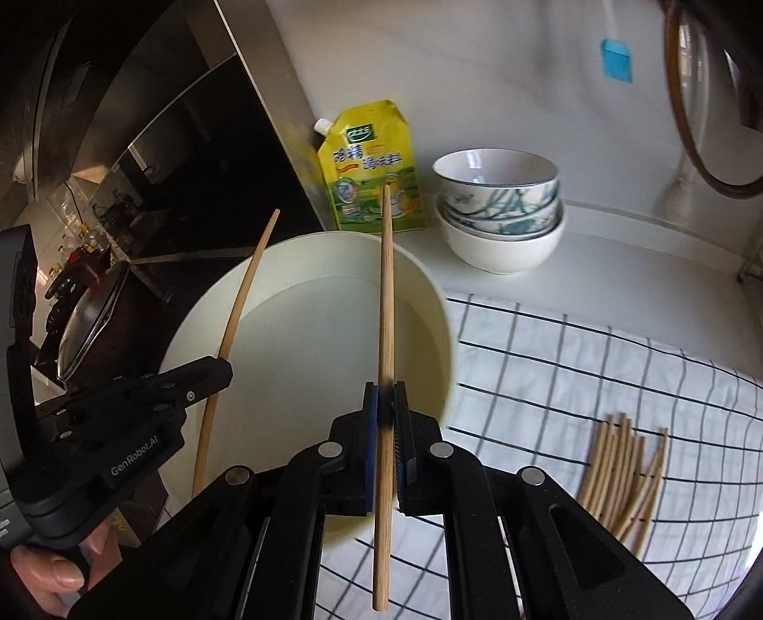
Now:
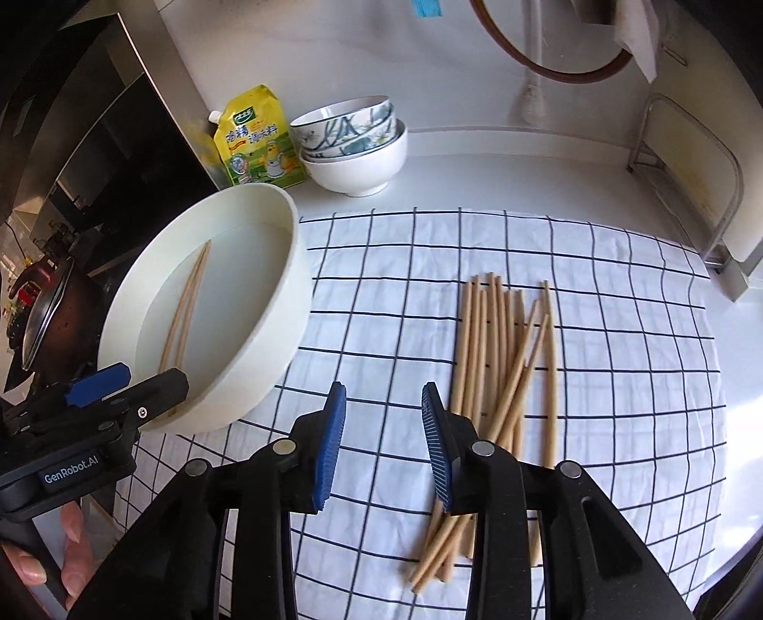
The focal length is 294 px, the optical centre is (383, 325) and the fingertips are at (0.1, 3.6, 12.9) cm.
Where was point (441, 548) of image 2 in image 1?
out of view
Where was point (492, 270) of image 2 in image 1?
[625, 409]
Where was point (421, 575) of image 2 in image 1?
out of view
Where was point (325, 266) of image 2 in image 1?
[456, 366]
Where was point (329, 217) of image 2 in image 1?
[463, 300]
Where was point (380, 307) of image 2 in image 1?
[514, 437]
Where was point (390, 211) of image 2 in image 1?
[537, 314]
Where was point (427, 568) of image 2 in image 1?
out of view
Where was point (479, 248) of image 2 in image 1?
[618, 381]
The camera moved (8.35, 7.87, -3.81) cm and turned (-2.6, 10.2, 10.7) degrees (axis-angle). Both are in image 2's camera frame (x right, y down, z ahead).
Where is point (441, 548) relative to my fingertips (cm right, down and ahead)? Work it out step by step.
Same point in image 1: out of view, so can't triangulate
Depth by eye ≈ 15.4 cm
Right of the camera ≈ 4.0 cm
Down from the camera ≈ 15.2 cm
Offset = (right, down, depth) - fingertips = (4.0, 15.2, 15.4) - (0.1, 3.6, 12.9) = (3.9, 11.6, 2.5) cm
Is that point where the fingertips would close? no
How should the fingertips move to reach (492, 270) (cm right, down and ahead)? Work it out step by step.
Same point in image 1: (625, 409)
Lens distortion: too large to triangulate
Depth by eye ≈ 26.0 cm
Right of the camera ≈ 10.2 cm
Down from the camera ≈ -5.2 cm
Offset = (right, down, depth) - fingertips = (10.2, -5.2, 26.0) - (0.1, 3.6, 12.9) = (10.1, -8.8, 13.1) cm
Is that point where the fingertips would close? no
